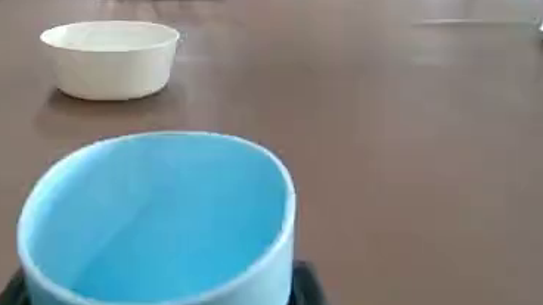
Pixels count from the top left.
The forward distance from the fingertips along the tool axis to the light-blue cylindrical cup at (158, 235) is 2 cm.
